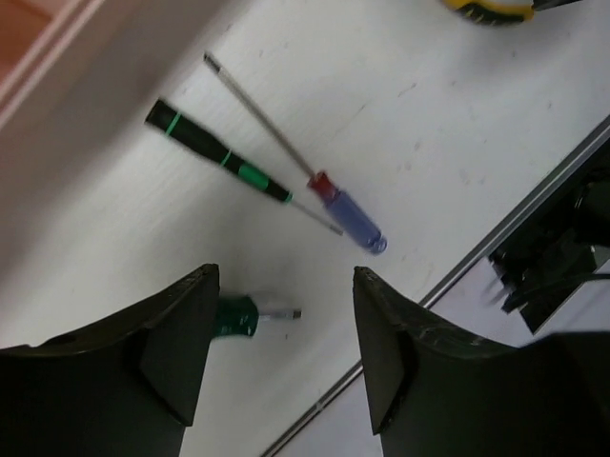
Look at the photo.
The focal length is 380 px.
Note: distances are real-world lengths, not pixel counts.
| the point at [234, 331] to the point at [512, 89] dist | 270 mm |
| camera range to the point at [35, 25] | 181 mm |
| distance from camera to the point at [234, 331] | 243 mm |
| d(the point at [274, 197], the point at [584, 128]) | 275 mm |
| the point at [215, 384] to the point at [523, 180] straight line | 296 mm |
| farther item, the point at [274, 197] vs the point at [523, 180] | the point at [523, 180] |
| the point at [584, 128] z-depth | 313 mm |
